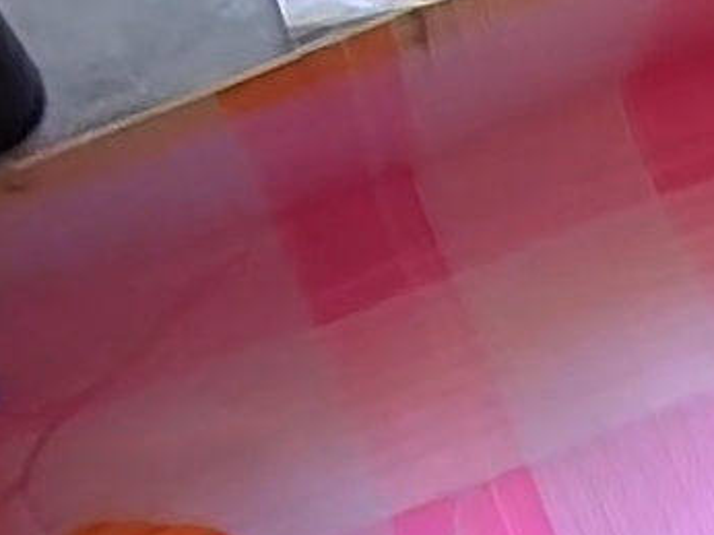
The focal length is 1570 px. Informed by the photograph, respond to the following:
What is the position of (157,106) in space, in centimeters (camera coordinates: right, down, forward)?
(-6.0, -4.8, 47.6)

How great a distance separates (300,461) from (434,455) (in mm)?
53

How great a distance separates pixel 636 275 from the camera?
0.621 meters

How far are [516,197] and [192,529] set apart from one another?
182 mm

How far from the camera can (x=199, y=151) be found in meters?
0.517

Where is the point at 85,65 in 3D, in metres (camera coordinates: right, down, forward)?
(-0.082, -0.061, 0.480)

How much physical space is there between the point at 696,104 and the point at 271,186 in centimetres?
18.6

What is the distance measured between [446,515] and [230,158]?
16.9 centimetres

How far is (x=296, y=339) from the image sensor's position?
0.620 m

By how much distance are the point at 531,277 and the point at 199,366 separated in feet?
0.445

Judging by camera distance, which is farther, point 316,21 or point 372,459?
point 372,459

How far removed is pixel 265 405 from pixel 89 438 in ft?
0.226

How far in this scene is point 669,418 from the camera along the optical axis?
23.94 inches

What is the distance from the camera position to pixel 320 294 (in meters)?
0.620

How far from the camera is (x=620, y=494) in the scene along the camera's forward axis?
60.2cm

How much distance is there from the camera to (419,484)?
23.89 inches

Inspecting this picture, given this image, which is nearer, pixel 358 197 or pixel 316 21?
pixel 316 21

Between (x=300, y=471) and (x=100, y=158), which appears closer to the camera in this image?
(x=100, y=158)

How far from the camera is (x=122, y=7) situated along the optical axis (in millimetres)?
489

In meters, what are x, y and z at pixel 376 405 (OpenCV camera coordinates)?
(0.008, 0.054, 0.613)

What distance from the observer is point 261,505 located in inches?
24.07
